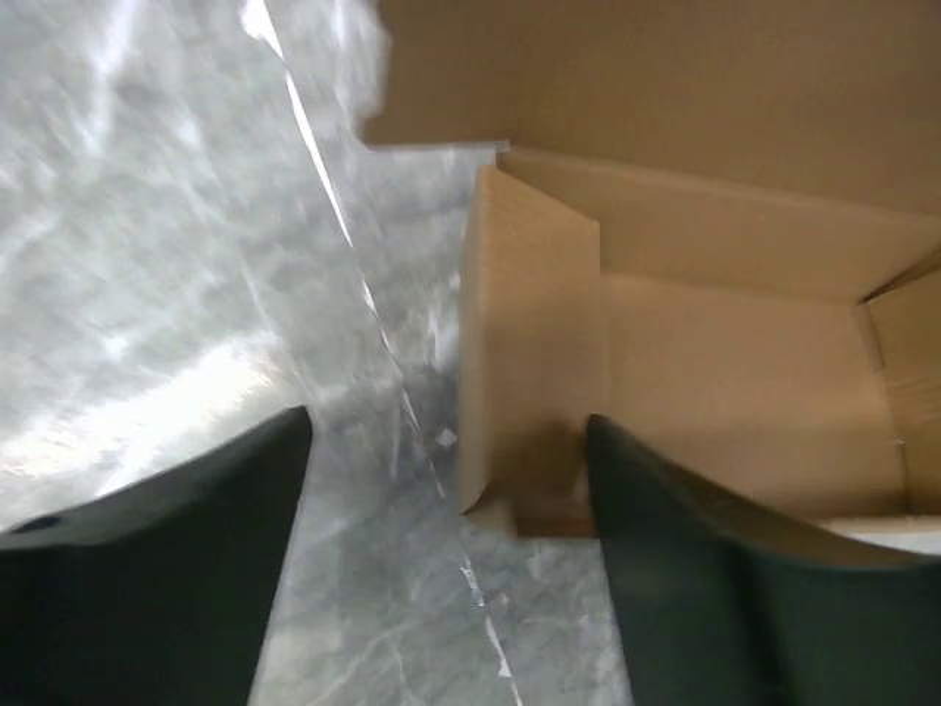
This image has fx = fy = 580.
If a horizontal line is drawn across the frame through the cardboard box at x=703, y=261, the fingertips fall below it.
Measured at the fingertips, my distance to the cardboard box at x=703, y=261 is 0.122 m.
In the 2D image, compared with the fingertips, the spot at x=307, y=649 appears lower.
